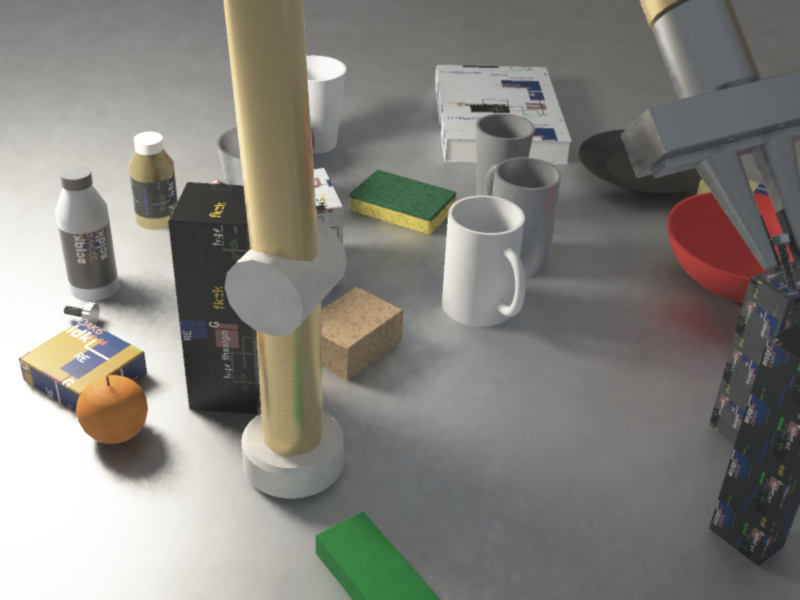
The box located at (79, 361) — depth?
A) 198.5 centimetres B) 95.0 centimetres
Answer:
B
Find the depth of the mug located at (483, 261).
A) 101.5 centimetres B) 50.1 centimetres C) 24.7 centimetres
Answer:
A
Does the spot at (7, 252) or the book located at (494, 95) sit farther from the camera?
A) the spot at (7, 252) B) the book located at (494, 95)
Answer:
B
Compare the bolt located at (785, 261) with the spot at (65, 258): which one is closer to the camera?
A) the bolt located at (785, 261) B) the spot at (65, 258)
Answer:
A
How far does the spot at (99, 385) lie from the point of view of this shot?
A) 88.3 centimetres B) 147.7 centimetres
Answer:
A
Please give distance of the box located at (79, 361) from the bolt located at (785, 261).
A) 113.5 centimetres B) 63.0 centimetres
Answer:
B
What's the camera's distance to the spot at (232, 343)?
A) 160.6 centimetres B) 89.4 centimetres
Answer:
B
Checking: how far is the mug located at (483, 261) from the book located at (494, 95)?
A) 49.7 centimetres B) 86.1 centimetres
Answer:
A
